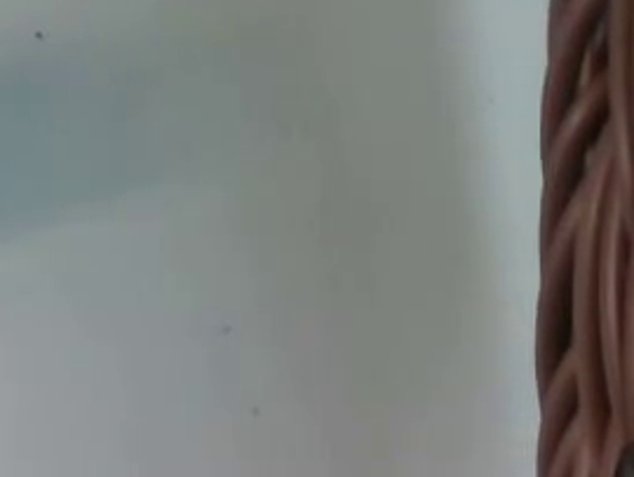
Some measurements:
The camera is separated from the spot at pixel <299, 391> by 310 mm.
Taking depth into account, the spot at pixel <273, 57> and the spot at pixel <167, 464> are 87 mm apart.
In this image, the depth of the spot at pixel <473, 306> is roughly 333 mm.
